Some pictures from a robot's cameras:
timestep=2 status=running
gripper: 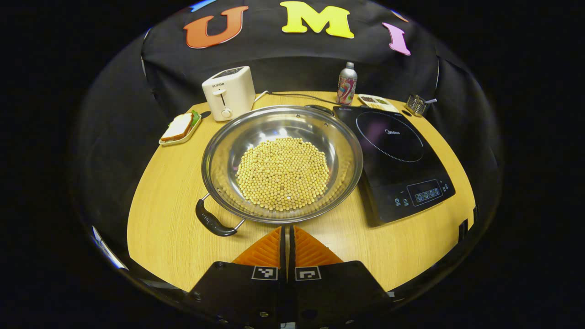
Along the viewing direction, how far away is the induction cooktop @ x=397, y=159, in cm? 23.4 centimeters
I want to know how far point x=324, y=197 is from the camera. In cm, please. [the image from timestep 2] 22.4 centimeters
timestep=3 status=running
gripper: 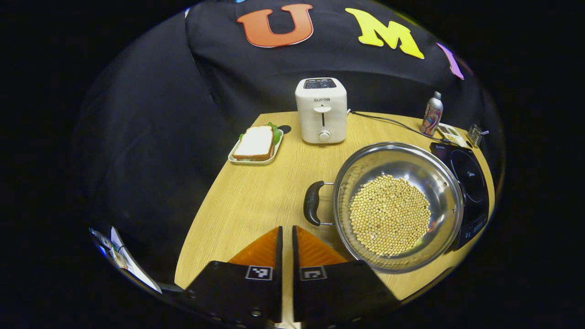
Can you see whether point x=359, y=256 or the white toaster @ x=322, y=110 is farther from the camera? the white toaster @ x=322, y=110
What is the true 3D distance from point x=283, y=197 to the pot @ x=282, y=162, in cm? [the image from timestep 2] 8.2 centimeters
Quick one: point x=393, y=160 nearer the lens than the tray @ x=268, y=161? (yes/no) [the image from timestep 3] yes
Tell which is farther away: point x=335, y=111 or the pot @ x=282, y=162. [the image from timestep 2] point x=335, y=111
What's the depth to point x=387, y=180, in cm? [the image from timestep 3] 26.9 centimeters
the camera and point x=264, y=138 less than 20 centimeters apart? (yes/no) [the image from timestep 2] no
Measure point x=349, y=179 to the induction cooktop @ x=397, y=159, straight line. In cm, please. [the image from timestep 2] 13.3 centimeters
